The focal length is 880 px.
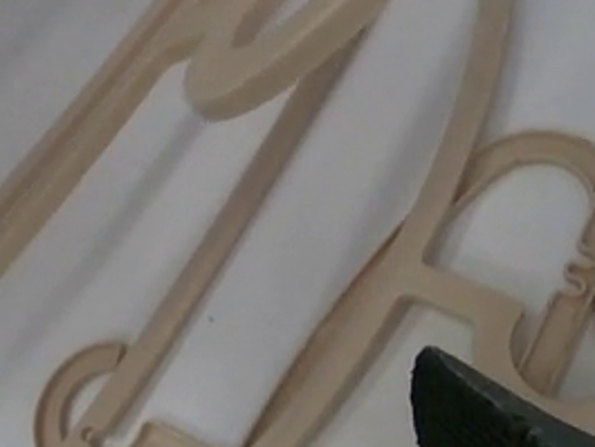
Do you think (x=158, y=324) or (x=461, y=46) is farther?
(x=461, y=46)

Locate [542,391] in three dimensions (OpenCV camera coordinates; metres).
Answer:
(0.100, 0.070, 0.375)

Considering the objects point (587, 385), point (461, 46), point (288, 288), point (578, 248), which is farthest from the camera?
point (461, 46)

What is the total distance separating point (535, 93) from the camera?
1.471 feet

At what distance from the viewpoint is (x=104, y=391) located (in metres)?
0.43

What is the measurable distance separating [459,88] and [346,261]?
0.10 m

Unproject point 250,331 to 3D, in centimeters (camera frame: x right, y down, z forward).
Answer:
(-2.4, 5.3, 43.3)

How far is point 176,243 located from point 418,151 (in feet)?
0.44

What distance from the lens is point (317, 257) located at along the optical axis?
0.44m

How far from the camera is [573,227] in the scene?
1.346 feet

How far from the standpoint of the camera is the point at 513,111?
447mm

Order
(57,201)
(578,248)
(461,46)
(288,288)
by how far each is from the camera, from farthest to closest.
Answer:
(57,201), (461,46), (288,288), (578,248)

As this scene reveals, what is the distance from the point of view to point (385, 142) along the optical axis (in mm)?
461

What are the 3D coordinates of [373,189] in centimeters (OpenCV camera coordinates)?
(3.7, -1.7, 45.0)

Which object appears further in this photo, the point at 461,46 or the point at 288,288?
the point at 461,46

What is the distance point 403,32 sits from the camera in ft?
1.61

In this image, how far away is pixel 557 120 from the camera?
0.44 metres

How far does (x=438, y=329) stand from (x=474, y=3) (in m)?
0.19

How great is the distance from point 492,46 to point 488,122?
0.04m

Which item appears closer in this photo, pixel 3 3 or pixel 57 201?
pixel 57 201

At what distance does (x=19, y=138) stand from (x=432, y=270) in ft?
0.93

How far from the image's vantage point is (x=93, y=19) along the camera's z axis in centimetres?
57.5

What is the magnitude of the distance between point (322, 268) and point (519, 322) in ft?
0.32
